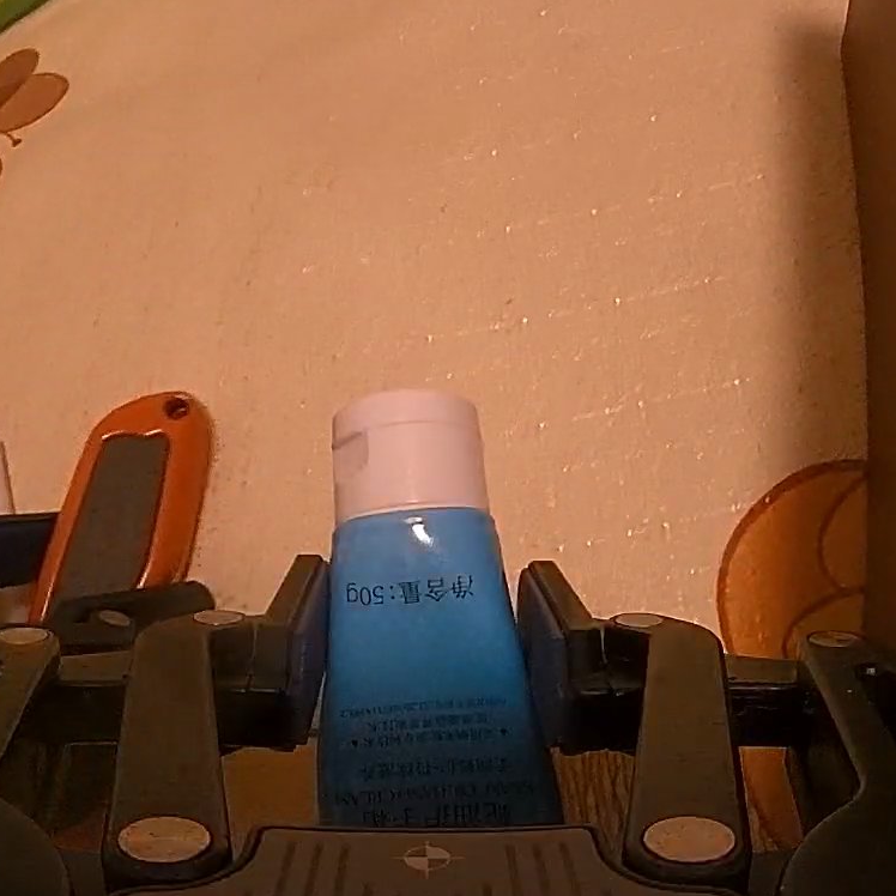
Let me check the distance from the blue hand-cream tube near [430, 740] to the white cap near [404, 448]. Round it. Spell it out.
Five centimetres.

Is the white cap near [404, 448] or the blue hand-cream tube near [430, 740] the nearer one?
The blue hand-cream tube.

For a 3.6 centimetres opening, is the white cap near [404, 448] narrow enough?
Yes.

